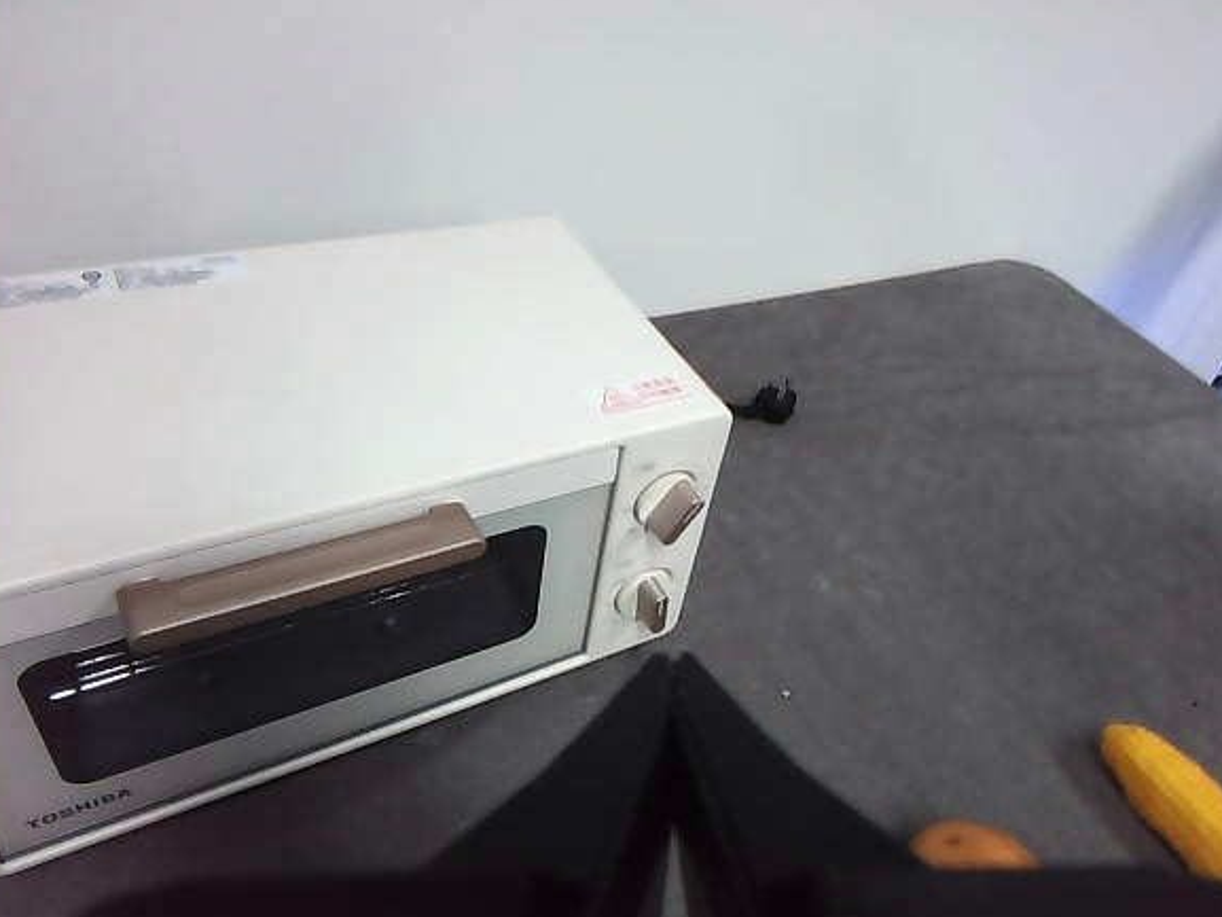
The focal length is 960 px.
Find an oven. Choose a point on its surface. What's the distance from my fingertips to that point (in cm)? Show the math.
Where the fingertips would meet: pixel (678, 724), depth ≈ 12.3 cm
Oven: pixel (297, 452), depth ≈ 40.5 cm
Ahead = object depth - fingertip depth = 40.5 - 12.3 = 28.2 cm
Right of the fingertips ≈ -15.8 cm
Down from the fingertips ≈ -4.7 cm
Distance = sqrt(ahead^2 + right^2 + down^2) = sqrt(28.2^2 + (-15.8)^2 + (-4.7)^2) = 32.7 cm
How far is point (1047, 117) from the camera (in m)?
1.004
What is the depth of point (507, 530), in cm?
45.4
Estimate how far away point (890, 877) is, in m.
0.057
